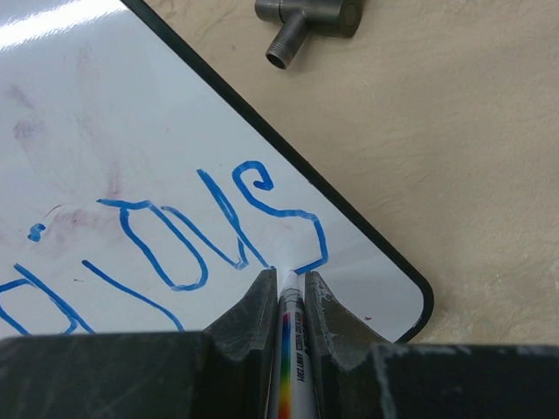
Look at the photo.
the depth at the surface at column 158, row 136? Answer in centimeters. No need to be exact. Roughly 15 cm
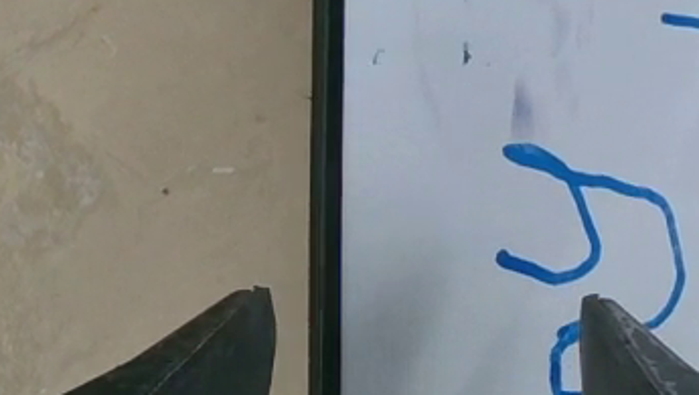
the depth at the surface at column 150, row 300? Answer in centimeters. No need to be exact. Roughly 37 cm
